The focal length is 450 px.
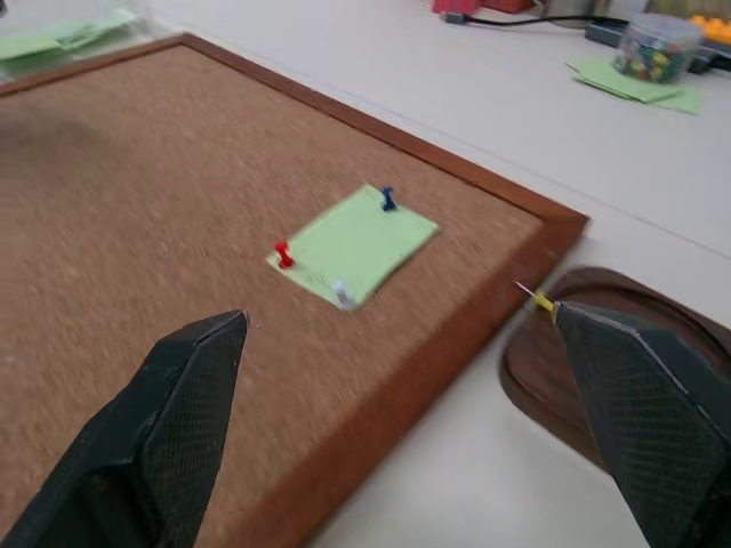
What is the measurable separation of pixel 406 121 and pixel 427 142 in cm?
5.5

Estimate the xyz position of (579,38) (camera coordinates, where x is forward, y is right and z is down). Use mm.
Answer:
(463, 228, -247)

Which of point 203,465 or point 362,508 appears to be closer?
point 203,465

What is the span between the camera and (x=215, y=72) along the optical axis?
35.3 centimetres

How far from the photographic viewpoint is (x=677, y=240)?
0.246 metres

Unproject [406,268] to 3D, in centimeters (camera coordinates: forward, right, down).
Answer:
(21.1, 2.1, -0.3)

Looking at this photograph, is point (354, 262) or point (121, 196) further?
point (121, 196)

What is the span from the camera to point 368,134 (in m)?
0.293

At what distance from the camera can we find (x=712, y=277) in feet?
0.744

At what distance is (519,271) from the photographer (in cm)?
20.8

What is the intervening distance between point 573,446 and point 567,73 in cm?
35.7

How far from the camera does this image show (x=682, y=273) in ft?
0.749

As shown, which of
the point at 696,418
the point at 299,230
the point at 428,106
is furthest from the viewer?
the point at 428,106

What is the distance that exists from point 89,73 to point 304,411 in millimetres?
337

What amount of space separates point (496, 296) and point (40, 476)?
18.0 centimetres

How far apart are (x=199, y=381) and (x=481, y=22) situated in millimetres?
524

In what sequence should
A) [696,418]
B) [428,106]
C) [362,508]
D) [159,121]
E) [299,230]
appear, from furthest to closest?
[428,106]
[159,121]
[299,230]
[362,508]
[696,418]

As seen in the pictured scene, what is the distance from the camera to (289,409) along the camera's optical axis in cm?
16.3

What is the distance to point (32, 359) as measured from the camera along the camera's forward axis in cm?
17.3

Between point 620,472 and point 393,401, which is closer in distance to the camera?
point 620,472

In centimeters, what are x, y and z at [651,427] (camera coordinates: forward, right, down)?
(7.0, 4.6, 2.4)

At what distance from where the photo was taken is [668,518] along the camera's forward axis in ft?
0.220

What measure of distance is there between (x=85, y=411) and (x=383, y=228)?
0.149 metres
